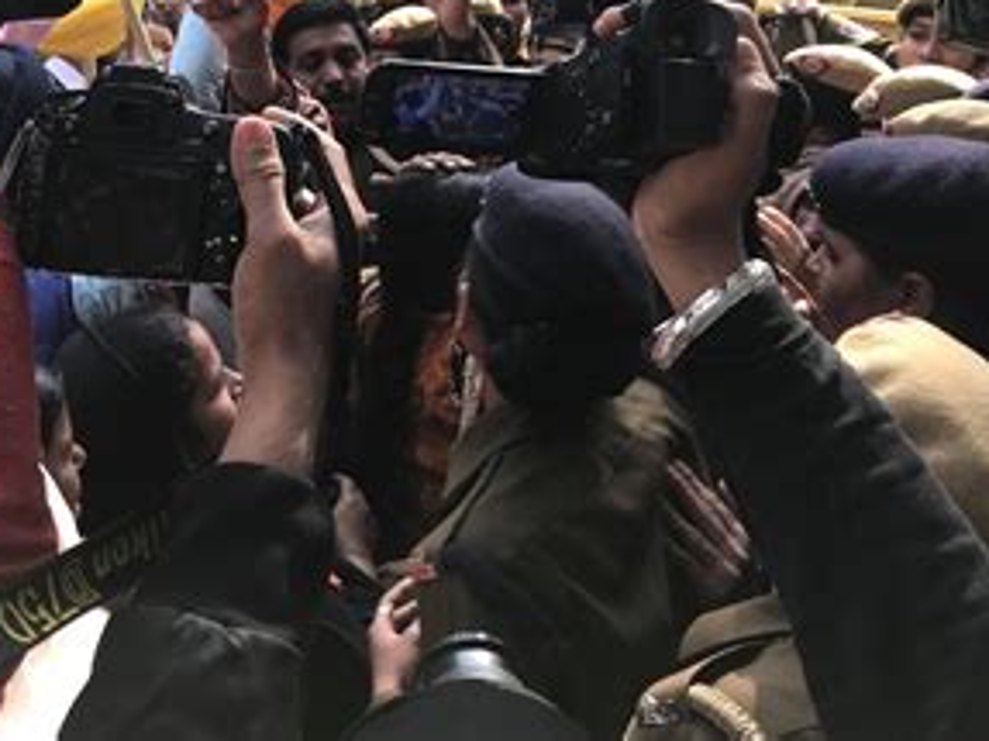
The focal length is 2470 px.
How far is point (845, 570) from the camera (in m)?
1.15
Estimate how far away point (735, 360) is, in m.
1.16
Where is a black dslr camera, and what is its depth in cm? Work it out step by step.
Position in the image: (590, 87)
Edges: (377, 143), (735, 29)
Apparent span = sqrt((735 - 377)^2 + (143 - 29)^2) = 376 px
Actual span: about 18.9 cm
Distance from the camera = focal length * actual span / apparent span = 2470 * 18.9 / 376 = 124.2 cm
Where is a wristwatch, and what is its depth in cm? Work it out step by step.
Position in the image: (704, 311)
Edges: (649, 356), (766, 263)
Apparent span = sqrt((766 - 649)^2 + (356 - 263)^2) = 149 px
Actual span: about 7.0 cm
Distance from the camera = focal length * actual span / apparent span = 2470 * 7.0 / 149 = 116.0 cm
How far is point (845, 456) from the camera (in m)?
1.15
